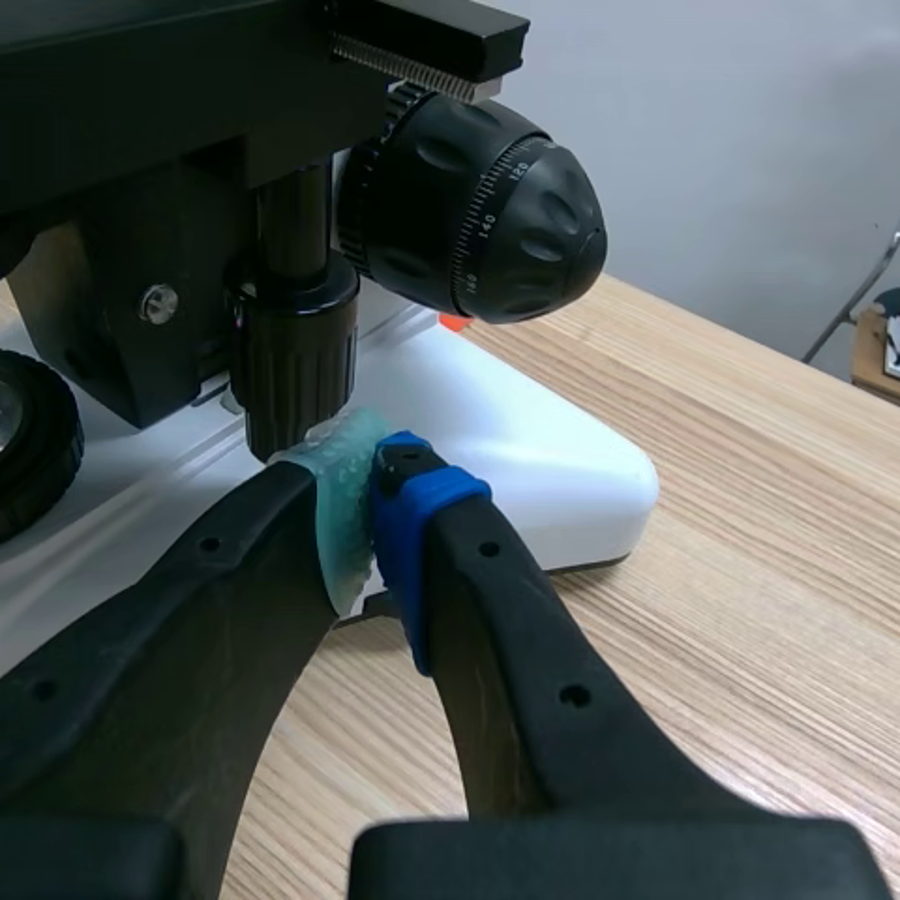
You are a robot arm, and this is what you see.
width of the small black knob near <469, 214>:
62 mm
